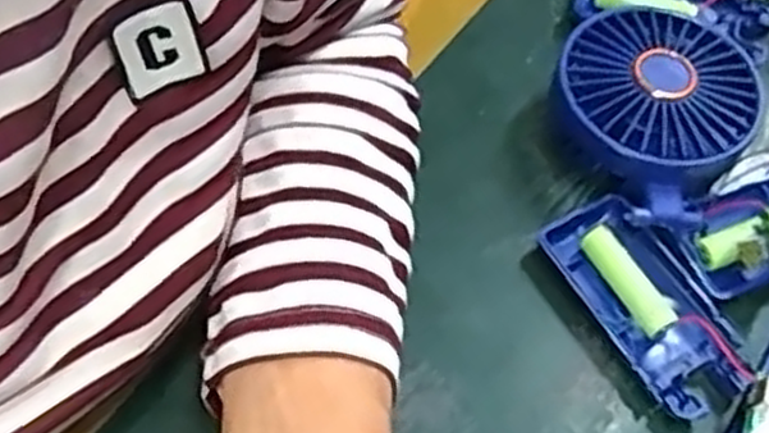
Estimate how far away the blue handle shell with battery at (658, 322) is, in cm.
38.7
